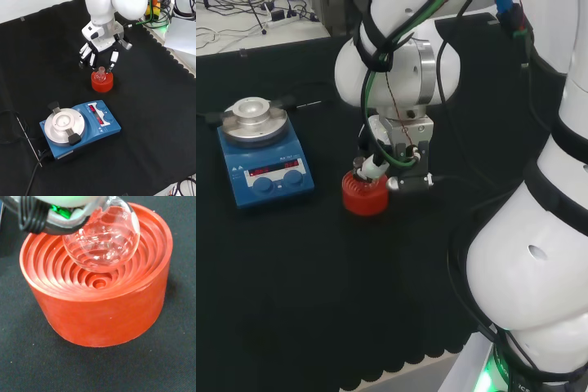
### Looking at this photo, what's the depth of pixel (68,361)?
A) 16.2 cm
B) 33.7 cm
A

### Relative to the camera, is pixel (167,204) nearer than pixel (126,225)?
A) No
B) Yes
A

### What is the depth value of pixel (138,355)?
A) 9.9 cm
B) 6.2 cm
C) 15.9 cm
C

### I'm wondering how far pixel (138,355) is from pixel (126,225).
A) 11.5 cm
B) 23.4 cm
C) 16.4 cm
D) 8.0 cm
D

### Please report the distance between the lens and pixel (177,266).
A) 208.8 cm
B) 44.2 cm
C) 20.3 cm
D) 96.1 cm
C

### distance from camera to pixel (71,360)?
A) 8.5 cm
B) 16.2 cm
B

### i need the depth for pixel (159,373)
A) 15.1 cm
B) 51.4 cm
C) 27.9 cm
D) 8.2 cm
A

